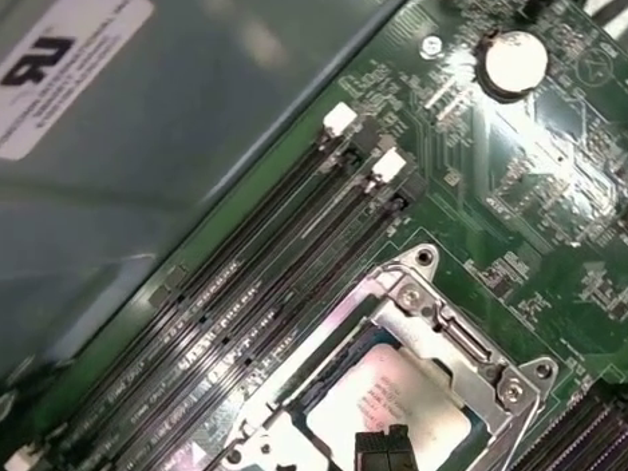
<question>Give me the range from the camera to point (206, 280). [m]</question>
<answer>About 0.181m.</answer>
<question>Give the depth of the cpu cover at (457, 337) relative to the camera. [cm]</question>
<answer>About 17.0cm.</answer>
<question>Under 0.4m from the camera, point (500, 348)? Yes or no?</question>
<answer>Yes.</answer>
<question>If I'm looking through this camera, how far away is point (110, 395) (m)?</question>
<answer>About 0.184m.</answer>
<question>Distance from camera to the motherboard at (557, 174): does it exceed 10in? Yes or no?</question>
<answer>No.</answer>
